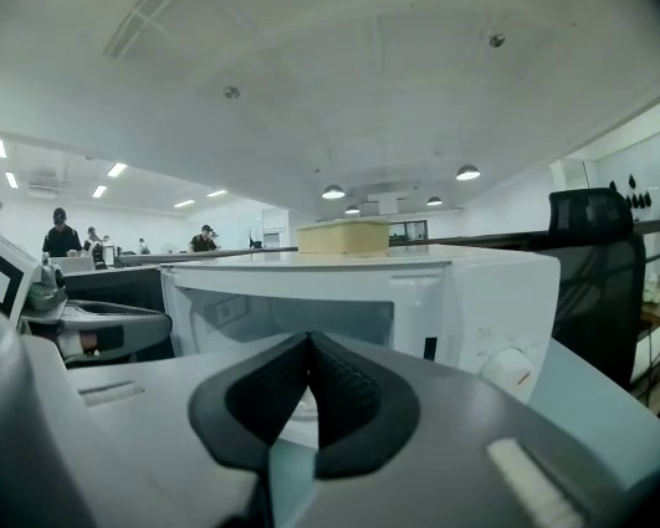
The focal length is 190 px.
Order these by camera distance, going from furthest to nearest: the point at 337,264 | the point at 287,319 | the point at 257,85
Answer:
the point at 257,85
the point at 287,319
the point at 337,264

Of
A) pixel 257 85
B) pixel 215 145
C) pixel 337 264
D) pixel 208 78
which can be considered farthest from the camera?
pixel 215 145

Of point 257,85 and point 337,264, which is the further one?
point 257,85

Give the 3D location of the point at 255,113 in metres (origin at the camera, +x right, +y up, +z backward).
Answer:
(-1.106, 2.277, -2.195)

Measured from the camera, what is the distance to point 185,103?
4.974 feet

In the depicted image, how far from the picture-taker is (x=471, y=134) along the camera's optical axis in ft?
8.828

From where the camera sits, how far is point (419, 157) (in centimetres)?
364.0

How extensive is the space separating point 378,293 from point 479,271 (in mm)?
82

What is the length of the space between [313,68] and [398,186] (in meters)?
3.858

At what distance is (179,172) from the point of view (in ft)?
7.825

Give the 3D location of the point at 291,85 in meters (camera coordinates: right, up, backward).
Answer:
(-0.495, 2.508, -1.930)

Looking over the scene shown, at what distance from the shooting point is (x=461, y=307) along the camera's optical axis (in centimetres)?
12.8

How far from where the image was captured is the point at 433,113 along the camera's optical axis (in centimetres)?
243.3

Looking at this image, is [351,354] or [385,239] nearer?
[351,354]

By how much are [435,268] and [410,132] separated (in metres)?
4.000

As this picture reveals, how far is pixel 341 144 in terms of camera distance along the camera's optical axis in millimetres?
3344

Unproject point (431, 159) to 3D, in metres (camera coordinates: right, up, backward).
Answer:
(2.376, 2.305, -3.664)

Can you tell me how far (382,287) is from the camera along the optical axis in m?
0.165

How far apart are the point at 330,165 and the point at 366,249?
4.375 meters

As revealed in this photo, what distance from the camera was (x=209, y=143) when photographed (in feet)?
7.461

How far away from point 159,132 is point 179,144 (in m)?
0.374

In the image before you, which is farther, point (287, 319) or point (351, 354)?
point (287, 319)

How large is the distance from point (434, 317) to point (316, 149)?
159.95 inches
